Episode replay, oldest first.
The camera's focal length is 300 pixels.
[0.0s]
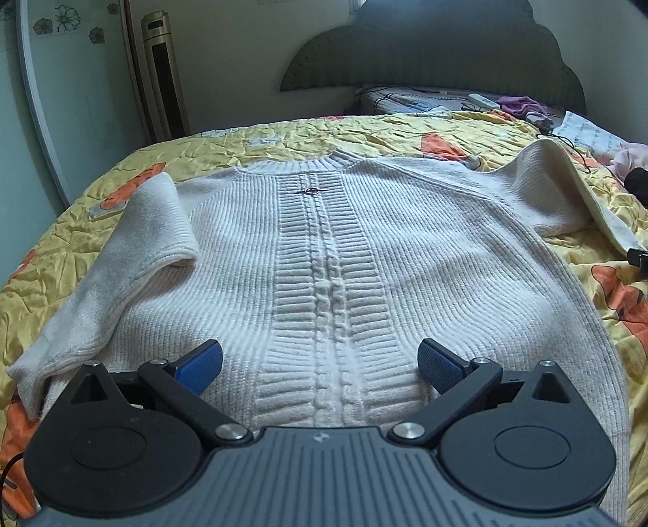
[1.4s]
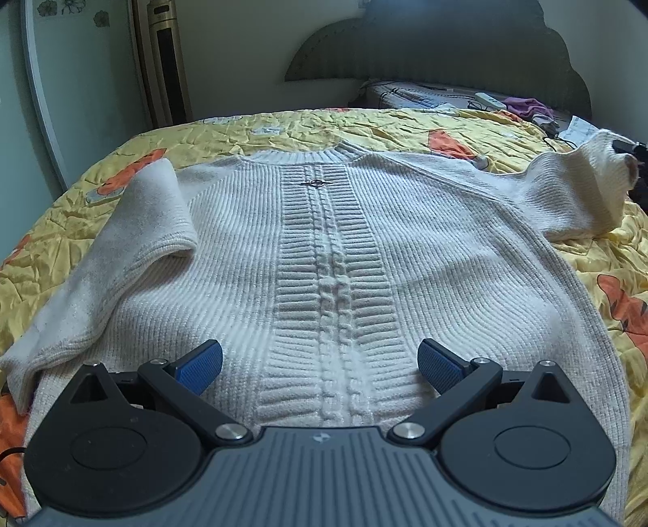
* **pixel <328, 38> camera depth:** 115.2cm
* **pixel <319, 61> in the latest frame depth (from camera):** 123.3cm
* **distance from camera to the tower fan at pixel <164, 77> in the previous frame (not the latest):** 102.2cm
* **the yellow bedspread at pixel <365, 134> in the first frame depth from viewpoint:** 57.4cm
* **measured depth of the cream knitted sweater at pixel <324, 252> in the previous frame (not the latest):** 27.9cm
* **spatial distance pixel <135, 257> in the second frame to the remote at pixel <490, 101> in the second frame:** 136.8cm
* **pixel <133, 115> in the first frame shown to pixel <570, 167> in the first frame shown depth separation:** 88.2cm
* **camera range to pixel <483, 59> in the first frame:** 122.0cm
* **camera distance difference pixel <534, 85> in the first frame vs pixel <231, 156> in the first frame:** 76.6cm
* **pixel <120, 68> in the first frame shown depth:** 97.6cm
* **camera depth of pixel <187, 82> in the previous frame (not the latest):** 120.0cm
